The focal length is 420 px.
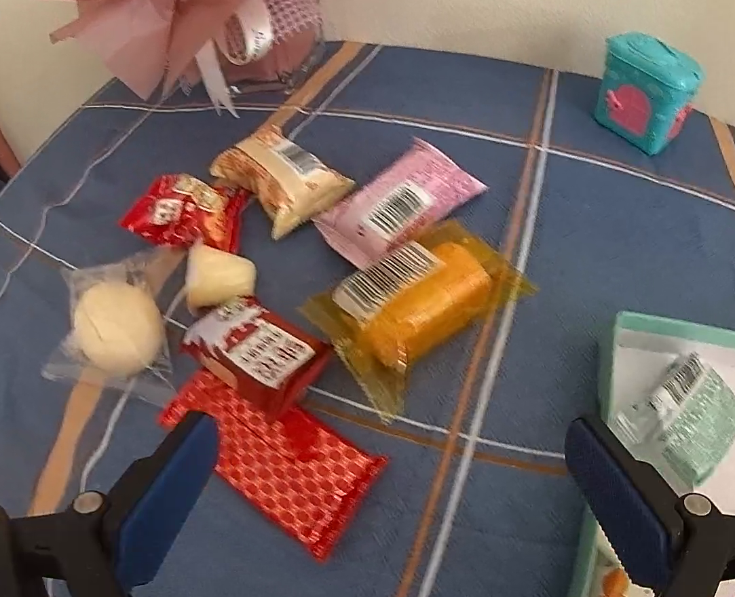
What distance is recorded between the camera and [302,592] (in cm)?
16.0

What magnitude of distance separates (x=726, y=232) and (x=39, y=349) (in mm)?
544

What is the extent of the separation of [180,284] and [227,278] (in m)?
0.059

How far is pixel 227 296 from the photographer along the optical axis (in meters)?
0.233

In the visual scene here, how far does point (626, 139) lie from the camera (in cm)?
29.6

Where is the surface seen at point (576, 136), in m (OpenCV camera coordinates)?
(0.175, -0.137, 0.299)

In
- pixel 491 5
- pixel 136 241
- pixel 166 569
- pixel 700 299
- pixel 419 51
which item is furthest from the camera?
pixel 419 51

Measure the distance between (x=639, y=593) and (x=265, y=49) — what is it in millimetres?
411

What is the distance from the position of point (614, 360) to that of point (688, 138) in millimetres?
297

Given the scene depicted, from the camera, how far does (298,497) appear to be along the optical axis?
0.580 ft

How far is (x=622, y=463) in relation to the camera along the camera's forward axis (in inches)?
2.95

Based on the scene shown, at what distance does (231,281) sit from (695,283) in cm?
29.8

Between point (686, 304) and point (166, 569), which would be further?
point (686, 304)

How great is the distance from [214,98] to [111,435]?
284 millimetres

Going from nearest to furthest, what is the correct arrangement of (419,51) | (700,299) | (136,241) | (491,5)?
(700,299) < (136,241) < (491,5) < (419,51)

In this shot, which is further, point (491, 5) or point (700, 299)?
point (491, 5)

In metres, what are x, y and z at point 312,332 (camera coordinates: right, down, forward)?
(-0.031, 0.019, 0.235)

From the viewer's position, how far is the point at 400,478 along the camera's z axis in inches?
7.39

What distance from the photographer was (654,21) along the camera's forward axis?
0.893 feet

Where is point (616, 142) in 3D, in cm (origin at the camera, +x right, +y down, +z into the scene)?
(21.3, -13.5, 29.4)

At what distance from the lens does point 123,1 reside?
22.3 centimetres

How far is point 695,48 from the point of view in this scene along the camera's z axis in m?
0.268

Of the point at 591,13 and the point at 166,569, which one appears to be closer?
the point at 166,569
